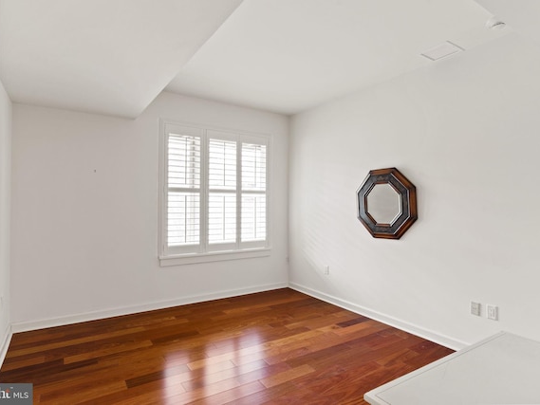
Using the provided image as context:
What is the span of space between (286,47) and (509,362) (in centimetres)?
269

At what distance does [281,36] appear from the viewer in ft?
8.87

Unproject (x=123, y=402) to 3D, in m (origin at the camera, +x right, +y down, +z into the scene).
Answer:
(-0.95, 1.30, 2.14)

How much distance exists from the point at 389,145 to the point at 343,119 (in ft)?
2.65

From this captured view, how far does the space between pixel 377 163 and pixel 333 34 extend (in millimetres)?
1559

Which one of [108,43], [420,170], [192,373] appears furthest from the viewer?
[420,170]

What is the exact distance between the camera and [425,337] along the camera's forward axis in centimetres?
320

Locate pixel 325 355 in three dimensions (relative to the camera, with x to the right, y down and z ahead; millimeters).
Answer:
(482, 1313, 2833)

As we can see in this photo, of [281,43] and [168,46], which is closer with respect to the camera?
[168,46]

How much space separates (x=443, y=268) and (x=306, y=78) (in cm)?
239

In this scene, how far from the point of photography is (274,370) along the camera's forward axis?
257 cm

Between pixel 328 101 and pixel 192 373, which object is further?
pixel 328 101

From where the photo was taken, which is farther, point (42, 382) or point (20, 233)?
point (20, 233)

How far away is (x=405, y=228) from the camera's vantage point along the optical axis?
11.1 feet

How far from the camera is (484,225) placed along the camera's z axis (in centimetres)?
280

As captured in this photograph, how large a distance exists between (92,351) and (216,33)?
9.54ft

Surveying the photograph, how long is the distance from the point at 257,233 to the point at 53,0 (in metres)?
3.59

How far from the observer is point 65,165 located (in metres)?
3.53

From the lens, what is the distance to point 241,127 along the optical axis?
464cm

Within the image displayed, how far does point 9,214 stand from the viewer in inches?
126

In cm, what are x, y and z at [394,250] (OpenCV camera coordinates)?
(133, 52, 352)

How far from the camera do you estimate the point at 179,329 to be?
3.37 m

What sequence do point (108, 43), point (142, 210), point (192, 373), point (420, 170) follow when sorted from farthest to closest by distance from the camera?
1. point (142, 210)
2. point (420, 170)
3. point (192, 373)
4. point (108, 43)
